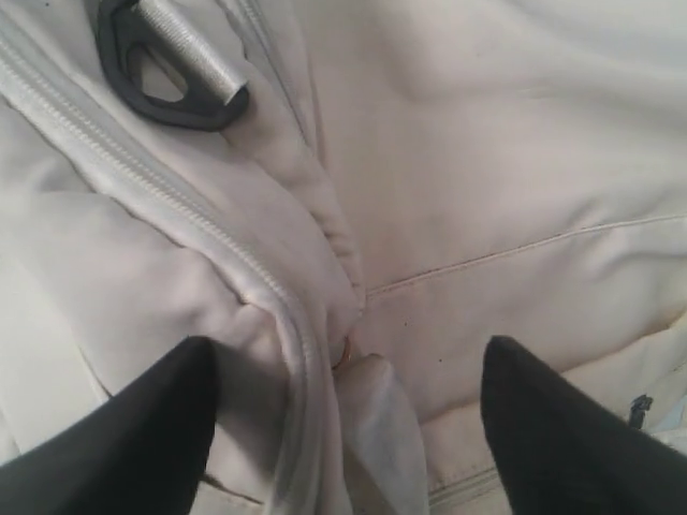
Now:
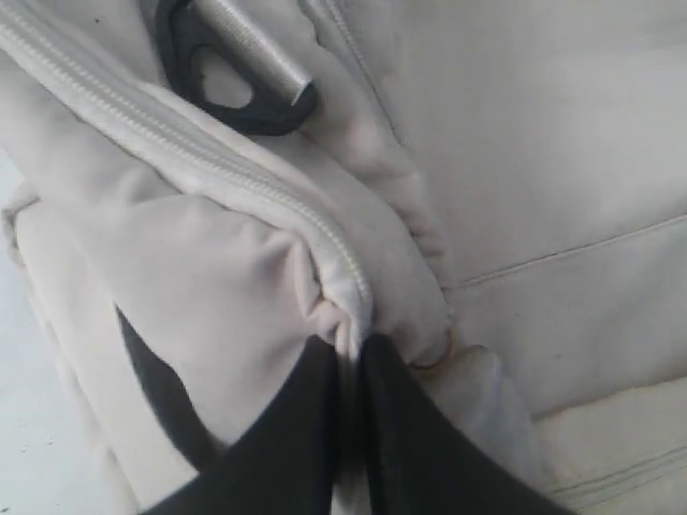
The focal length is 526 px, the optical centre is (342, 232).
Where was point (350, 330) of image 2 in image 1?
moved
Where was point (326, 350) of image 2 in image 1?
on the gripper
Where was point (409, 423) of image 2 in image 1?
on the gripper
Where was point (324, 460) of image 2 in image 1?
on the gripper
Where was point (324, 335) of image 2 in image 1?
moved
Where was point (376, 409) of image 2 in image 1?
on the gripper
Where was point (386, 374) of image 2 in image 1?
on the gripper
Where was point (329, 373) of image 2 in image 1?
on the gripper
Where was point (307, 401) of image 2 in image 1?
on the gripper
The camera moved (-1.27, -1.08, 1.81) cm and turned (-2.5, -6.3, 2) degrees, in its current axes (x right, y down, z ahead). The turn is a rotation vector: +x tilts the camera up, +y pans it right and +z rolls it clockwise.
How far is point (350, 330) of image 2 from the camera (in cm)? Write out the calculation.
Match in image 1: it moved, so can't triangulate
Estimated depth ≈ 11.2 cm
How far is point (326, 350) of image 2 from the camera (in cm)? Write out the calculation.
Match in image 1: it moves with the camera, so can't triangulate
Estimated depth ≈ 10.6 cm
